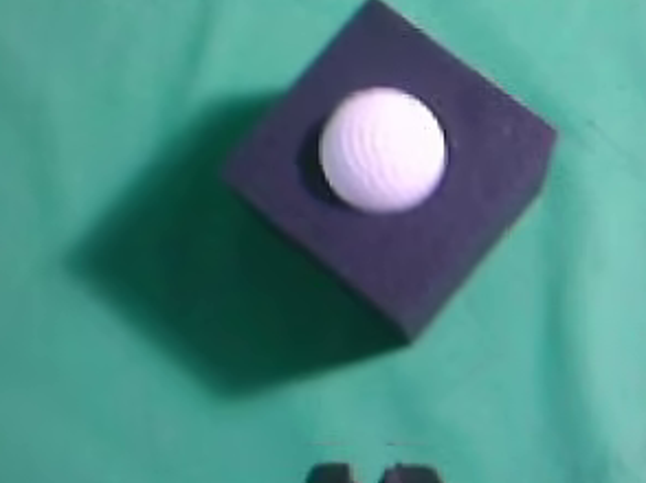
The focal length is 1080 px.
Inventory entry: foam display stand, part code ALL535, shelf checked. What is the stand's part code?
The stand's part code is ALL535.
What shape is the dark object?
Like a cube
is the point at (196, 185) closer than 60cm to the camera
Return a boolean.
True
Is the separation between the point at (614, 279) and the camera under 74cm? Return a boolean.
True
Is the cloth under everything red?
No, the cloth is green.
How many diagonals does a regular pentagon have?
Five
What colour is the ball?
White, slightly pinkish
